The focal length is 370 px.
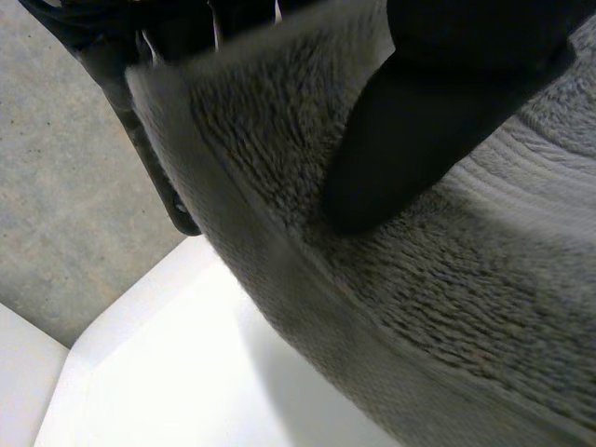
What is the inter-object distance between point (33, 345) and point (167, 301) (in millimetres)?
189

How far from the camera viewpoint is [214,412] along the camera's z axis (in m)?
0.219

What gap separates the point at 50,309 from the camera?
1.603 feet

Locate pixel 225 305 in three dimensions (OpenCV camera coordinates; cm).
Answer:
(-6.2, 6.8, 31.2)

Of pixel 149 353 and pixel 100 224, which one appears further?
pixel 100 224

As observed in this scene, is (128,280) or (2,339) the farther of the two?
(128,280)

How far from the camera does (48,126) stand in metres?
0.441

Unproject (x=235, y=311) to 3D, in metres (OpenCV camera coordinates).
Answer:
(-0.051, 0.069, 0.295)

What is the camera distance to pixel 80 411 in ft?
1.064

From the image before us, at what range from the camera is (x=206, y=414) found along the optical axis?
22.1cm

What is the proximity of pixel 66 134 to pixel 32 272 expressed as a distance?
185 millimetres

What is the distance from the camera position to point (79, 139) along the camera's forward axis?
456 millimetres

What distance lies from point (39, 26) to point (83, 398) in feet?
1.347

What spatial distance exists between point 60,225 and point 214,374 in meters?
0.352

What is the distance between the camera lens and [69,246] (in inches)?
18.88

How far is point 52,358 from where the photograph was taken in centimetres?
44.6

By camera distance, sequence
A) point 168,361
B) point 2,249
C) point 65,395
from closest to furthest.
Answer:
point 168,361 → point 65,395 → point 2,249

